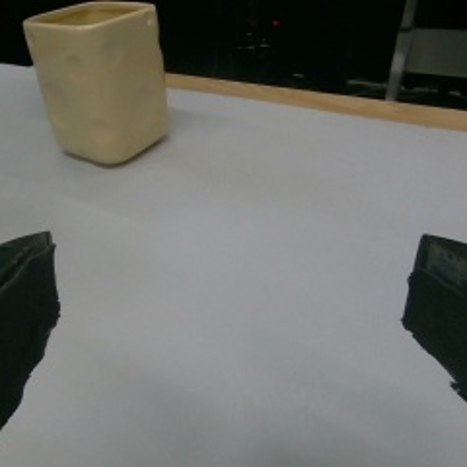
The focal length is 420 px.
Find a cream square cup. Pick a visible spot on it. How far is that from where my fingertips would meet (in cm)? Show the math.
Where the fingertips would meet: pixel (221, 257), depth ≈ 11.2 cm
Cream square cup: pixel (92, 39), depth ≈ 29.0 cm
Ahead = object depth − fingertip depth = 29.0 − 11.2 = 17.8 cm
Right of the fingertips ≈ -7.5 cm
Down from the fingertips ≈ -13.9 cm
Straight-line distance = √(ahead² + right² + down²) = √(17.8² + (-7.5)² + (-13.9)²) = 23.8 cm
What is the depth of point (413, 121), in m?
0.396
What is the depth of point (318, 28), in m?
1.701
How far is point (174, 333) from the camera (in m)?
0.214
